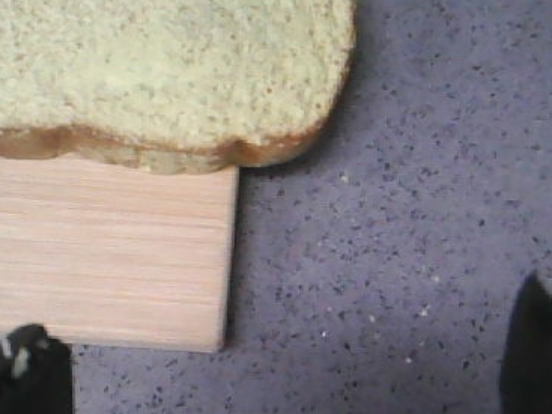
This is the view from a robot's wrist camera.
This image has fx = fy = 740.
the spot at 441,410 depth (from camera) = 25.8 cm.
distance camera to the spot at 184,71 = 26.5 cm.
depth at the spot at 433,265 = 27.5 cm.
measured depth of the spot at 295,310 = 26.8 cm.
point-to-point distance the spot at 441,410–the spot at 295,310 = 5.9 cm.
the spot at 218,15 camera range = 27.4 cm.
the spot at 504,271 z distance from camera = 27.6 cm.
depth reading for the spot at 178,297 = 25.2 cm.
